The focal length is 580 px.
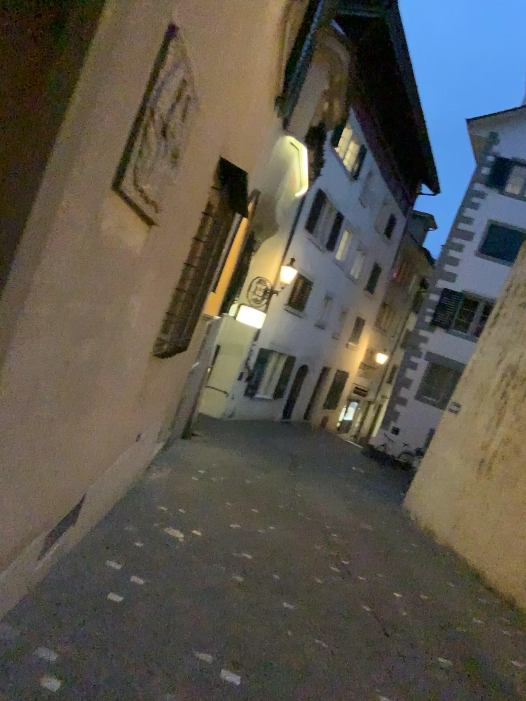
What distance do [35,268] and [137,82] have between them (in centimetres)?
72

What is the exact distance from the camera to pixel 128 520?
4.75m

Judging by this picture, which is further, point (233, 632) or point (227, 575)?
point (227, 575)

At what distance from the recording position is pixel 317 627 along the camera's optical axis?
4.14m

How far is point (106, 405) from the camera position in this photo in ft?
11.1

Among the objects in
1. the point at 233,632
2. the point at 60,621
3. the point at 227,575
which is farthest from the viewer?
the point at 227,575

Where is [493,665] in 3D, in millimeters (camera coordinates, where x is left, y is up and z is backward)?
(-1795, -2508, -4543)

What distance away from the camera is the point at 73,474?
322 centimetres

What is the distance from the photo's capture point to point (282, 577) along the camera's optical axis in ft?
16.2

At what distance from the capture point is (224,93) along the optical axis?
352cm

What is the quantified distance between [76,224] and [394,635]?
4143 millimetres

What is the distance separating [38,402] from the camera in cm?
209

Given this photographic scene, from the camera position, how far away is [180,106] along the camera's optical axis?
246 centimetres

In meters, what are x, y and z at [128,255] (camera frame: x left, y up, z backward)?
(0.60, 0.40, -2.64)

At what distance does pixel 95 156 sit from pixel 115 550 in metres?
3.04

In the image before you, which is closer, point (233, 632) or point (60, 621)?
point (60, 621)

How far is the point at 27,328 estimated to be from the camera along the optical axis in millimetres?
1694

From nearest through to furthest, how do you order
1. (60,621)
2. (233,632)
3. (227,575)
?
(60,621) → (233,632) → (227,575)

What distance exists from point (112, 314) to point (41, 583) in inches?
59.1

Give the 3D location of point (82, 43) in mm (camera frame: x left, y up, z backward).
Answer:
(432, 719, -1403)

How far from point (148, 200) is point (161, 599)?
94.9 inches

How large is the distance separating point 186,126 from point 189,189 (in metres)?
0.76
